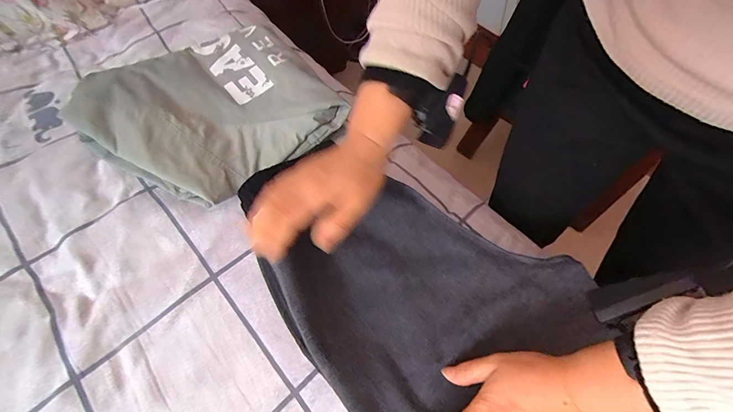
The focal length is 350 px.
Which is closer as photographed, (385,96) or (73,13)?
(385,96)

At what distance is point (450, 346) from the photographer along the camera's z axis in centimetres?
35.8

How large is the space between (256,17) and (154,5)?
0.191 meters

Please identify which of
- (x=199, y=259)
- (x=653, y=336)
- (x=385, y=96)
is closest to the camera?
(x=653, y=336)

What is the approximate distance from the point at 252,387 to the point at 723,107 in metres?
0.489

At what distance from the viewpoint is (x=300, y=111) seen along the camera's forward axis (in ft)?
1.608

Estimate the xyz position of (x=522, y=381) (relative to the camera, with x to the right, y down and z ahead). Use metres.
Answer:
(0.128, 0.145, 0.287)

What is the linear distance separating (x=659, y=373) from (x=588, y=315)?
0.169m

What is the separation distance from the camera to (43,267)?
1.267ft

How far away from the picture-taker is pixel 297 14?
46.11 inches

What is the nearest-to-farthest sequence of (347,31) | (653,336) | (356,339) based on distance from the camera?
(653,336) → (356,339) → (347,31)

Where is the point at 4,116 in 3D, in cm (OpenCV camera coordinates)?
(-53.0, -13.1, 51.2)

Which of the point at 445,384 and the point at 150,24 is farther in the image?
the point at 150,24

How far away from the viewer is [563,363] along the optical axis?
0.278 m

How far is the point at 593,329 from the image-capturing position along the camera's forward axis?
363mm

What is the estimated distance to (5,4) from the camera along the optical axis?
0.540m

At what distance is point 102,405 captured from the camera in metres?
0.320

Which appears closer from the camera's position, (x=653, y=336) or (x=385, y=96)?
(x=653, y=336)

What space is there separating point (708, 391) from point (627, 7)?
1.041 ft

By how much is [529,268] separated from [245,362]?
1.080 feet

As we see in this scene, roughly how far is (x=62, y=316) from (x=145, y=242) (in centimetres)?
10.2

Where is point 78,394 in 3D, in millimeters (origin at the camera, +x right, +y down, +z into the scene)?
(-266, 174, 322)

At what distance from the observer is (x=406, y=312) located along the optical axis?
37.7 centimetres
